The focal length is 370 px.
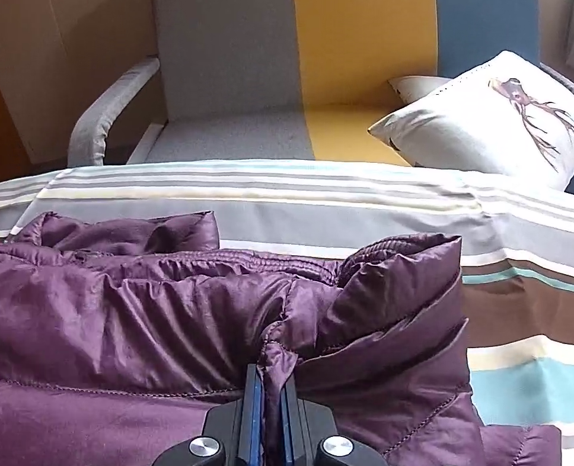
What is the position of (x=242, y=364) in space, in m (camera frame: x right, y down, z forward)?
(-0.017, 0.049, 0.131)

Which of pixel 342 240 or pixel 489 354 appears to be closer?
pixel 489 354

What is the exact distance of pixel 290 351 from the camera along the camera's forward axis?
12.6 centimetres

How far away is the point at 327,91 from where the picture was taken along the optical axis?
938 mm

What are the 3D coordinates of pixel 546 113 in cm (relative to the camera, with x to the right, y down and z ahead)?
(51.5, -26.0, 57.1)

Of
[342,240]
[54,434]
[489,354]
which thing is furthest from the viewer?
[342,240]

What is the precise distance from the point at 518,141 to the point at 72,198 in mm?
662

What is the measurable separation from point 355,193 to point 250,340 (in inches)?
8.25

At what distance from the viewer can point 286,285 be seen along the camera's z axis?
148mm

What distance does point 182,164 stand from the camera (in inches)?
14.49

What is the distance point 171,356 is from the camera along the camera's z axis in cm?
13.2

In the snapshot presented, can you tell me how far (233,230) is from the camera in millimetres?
287

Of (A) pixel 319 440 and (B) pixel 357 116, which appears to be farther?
(B) pixel 357 116

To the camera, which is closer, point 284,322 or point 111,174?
point 284,322

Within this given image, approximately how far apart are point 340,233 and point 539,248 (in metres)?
0.174

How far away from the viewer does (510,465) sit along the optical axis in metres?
0.109

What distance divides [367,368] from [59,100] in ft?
5.441

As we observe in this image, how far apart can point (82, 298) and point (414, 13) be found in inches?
40.16

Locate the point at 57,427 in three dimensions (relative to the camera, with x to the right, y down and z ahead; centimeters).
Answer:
(-8.5, 6.9, 10.2)

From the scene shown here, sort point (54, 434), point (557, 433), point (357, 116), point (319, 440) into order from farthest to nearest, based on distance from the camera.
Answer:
1. point (357, 116)
2. point (557, 433)
3. point (54, 434)
4. point (319, 440)

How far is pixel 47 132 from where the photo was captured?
139.0 centimetres

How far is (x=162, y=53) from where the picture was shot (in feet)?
2.901

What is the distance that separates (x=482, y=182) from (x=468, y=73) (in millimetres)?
488
